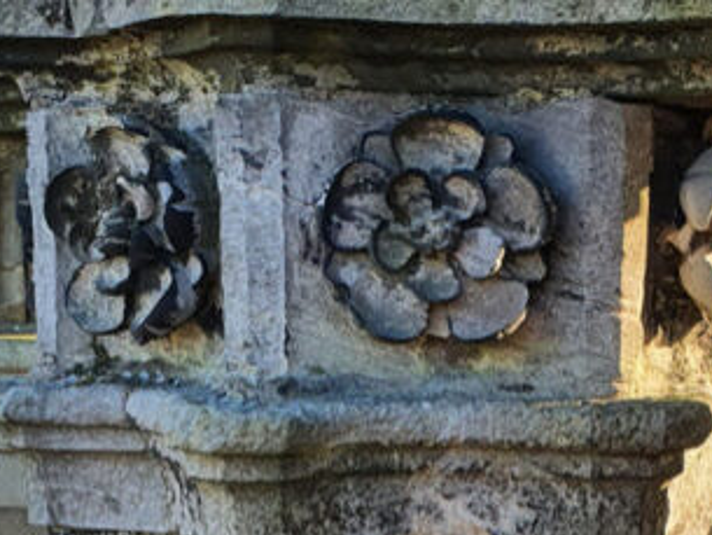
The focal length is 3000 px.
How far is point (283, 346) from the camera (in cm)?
236.7
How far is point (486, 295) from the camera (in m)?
2.37
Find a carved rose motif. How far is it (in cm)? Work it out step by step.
Location: (437, 232)
Edges: (384, 131), (491, 337)
Span in the image = √((491 − 384)² + (337 − 131)²) = 232 px
Physical span ≈ 18.1 cm
Depth = focal length × physical span ÷ span in the image = 3000 × 18.1 ÷ 232 = 234.1 cm
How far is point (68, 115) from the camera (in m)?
2.49
